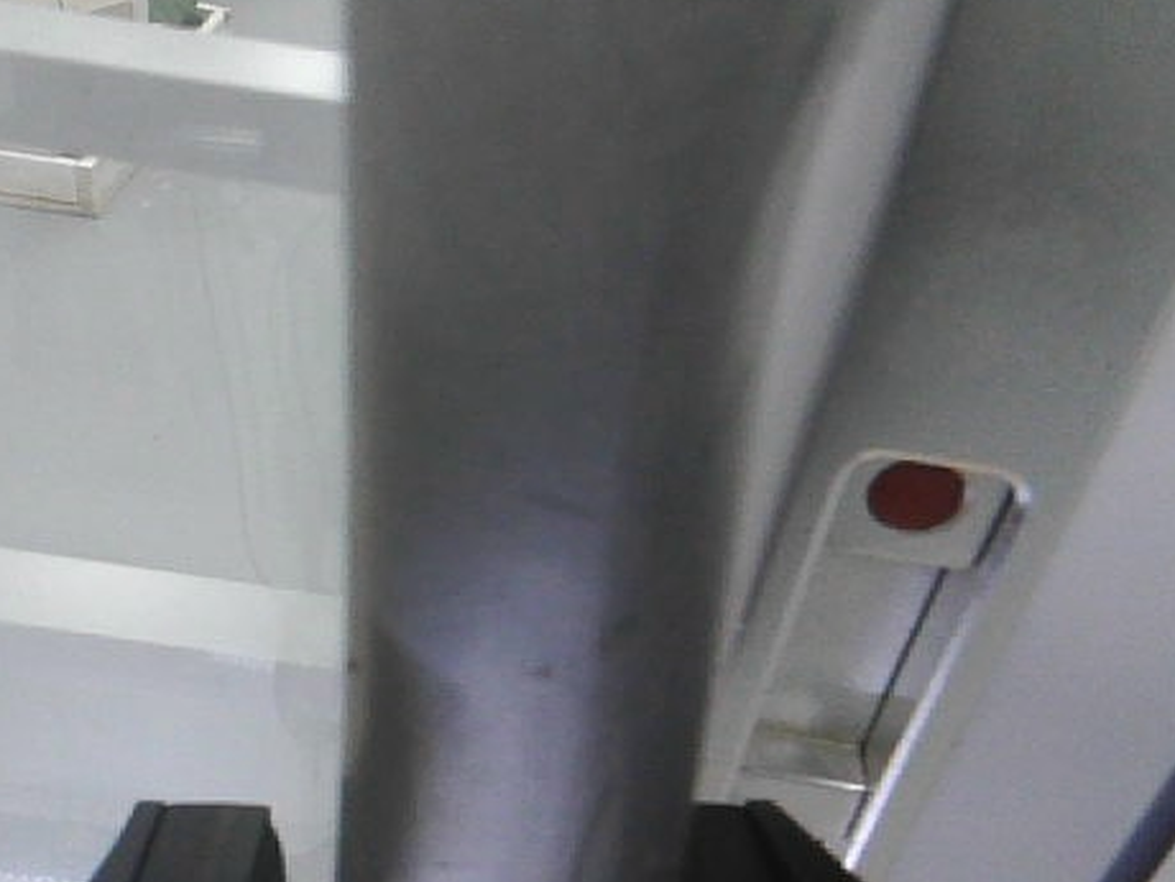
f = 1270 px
Can I get the width of the red-dotted latch @ (900,494)?
A: 0.252m
B: 0.115m
C: 0.024m
D: 0.053m

C

Which is nearer to us in this shot, the red-dotted latch @ (900,494) or the handle @ (524,625)?
A: the handle
B: the red-dotted latch

A

